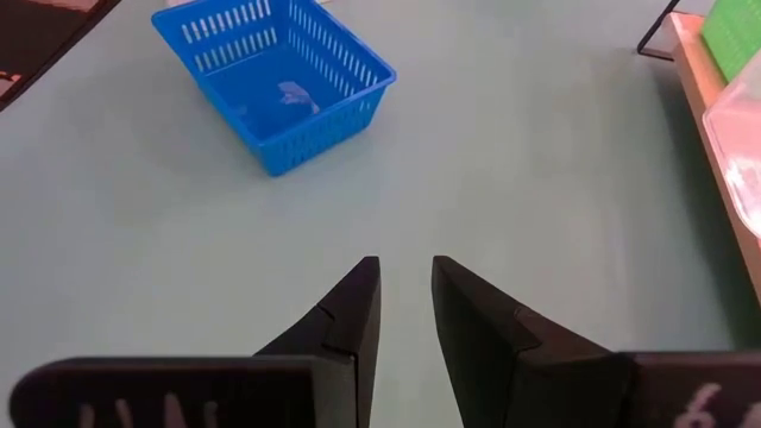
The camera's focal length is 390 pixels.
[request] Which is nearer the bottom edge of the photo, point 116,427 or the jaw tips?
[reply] point 116,427
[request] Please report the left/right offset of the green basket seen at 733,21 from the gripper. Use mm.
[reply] 273 mm to the right
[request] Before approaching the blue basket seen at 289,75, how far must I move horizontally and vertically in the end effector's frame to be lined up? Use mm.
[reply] 86 mm to the left, 49 mm up
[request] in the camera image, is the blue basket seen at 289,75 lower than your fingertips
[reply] no
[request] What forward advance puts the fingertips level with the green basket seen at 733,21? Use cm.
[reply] 24.9 cm
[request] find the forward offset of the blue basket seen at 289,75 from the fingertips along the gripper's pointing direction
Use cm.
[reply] 25.3 cm
